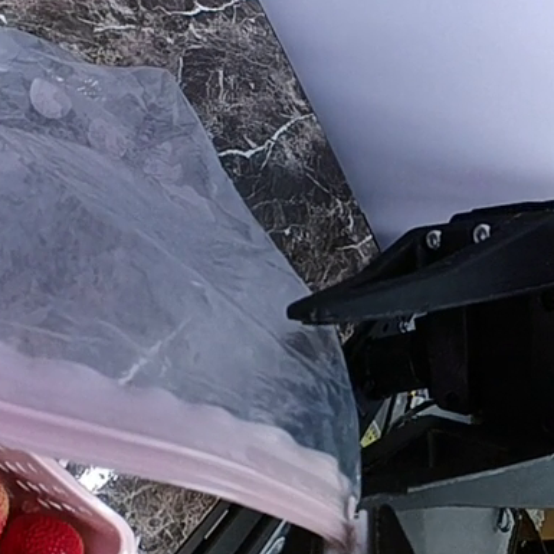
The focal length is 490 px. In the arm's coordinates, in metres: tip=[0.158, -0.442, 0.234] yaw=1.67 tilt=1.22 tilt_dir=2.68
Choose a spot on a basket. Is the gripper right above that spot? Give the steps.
Basket: at (38, 482)
Going straight down, the gripper lands at: (46, 494)
Gap right in the image ≈ -0.001 m
Gap up in the image ≈ 0.005 m
Image right, in the arm's axes = (cos(yaw), sin(yaw)) = (cos(1.67), sin(1.67)) = (-0.099, 0.995)
Image up, in the arm's axes = (-sin(yaw), cos(yaw)) = (-0.995, -0.099)
Move = gap right × image right + gap up × image up = -0.001 × (-0.099, 0.995) + 0.005 × (-0.995, -0.099) = (-0.005, -0.001) m
New position = tip + move = (0.158, -0.442) + (-0.005, -0.001) = (0.153, -0.443) m
Length of the move = √((-0.005)² + (-0.001)²) = 0.005 m
Lined up (within 0.02 m)? 0.005 < 0.02, so yes
